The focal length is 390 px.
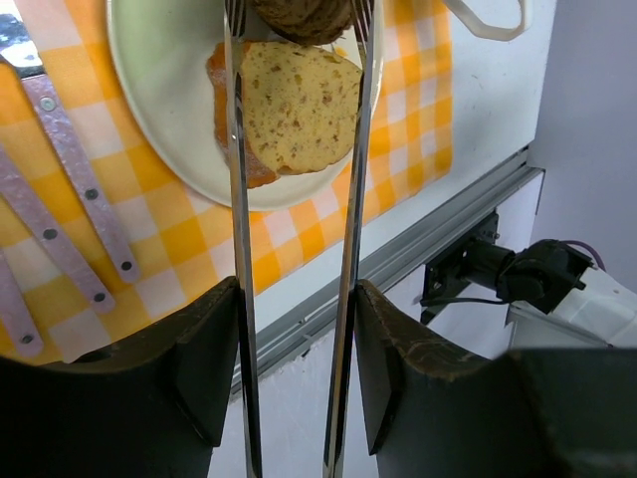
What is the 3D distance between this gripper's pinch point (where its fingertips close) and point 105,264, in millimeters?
131

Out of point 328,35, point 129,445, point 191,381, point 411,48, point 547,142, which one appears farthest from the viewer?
point 547,142

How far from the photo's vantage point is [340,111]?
274mm

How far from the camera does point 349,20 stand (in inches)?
8.54

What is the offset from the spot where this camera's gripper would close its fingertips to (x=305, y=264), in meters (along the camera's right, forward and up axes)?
(0.000, 0.179, -0.001)

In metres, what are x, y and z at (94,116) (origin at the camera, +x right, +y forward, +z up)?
(-0.109, 0.195, 0.064)

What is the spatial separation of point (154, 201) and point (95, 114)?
0.182 feet

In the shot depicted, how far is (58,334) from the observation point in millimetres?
214

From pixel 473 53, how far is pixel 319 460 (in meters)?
0.506

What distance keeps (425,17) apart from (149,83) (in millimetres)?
264

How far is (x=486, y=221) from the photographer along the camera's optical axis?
0.596 m

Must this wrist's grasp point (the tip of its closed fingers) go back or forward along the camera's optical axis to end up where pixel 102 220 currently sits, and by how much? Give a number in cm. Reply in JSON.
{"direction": "forward", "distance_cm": 6.0}

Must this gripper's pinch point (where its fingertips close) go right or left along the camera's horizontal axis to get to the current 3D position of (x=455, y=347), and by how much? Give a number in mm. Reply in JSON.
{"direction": "right", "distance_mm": 36}

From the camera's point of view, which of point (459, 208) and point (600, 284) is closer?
point (600, 284)

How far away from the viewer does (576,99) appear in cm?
61.5

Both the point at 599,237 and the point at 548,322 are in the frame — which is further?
the point at 548,322

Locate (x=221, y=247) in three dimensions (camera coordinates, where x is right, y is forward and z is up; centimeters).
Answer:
(-6.1, 26.8, -0.3)

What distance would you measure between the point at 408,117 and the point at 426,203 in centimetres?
12.7

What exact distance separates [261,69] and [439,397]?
0.210 m

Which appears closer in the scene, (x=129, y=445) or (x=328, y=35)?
(x=129, y=445)

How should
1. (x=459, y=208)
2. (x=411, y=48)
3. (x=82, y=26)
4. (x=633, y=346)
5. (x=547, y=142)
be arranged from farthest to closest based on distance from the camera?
(x=547, y=142), (x=459, y=208), (x=633, y=346), (x=411, y=48), (x=82, y=26)

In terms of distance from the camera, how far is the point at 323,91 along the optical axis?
25.8cm

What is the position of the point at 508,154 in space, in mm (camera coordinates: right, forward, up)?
(301, 592, 134)

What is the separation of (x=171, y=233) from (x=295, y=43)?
13.7 centimetres

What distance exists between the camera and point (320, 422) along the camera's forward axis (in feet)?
1.456

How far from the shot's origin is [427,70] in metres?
0.369

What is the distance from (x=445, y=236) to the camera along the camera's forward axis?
53.2cm
